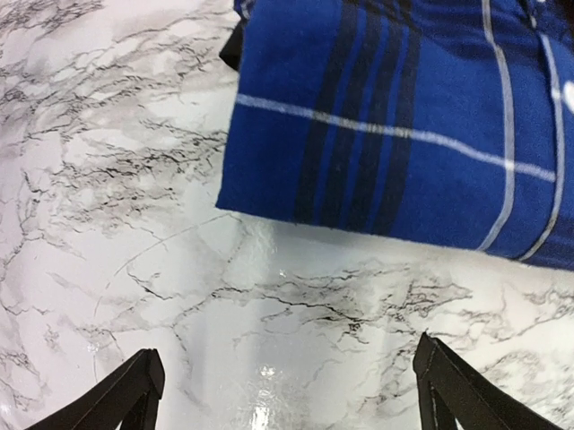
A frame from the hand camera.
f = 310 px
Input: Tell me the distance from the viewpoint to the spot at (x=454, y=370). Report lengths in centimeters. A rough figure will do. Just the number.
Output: 7
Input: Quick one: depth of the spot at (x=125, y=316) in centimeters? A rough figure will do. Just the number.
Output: 15
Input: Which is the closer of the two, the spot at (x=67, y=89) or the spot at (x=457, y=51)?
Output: spot at (x=457, y=51)
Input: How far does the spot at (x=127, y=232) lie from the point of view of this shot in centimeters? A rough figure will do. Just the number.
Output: 15
